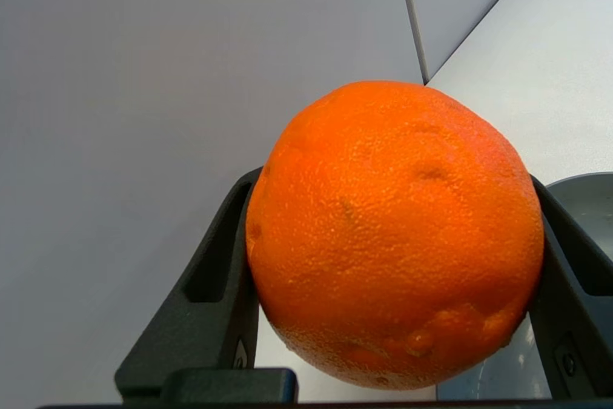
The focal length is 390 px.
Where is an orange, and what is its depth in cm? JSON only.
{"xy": [395, 219], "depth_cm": 7.0}
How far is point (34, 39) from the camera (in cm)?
11.0
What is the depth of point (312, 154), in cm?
7.7
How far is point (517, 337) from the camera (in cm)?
15.2
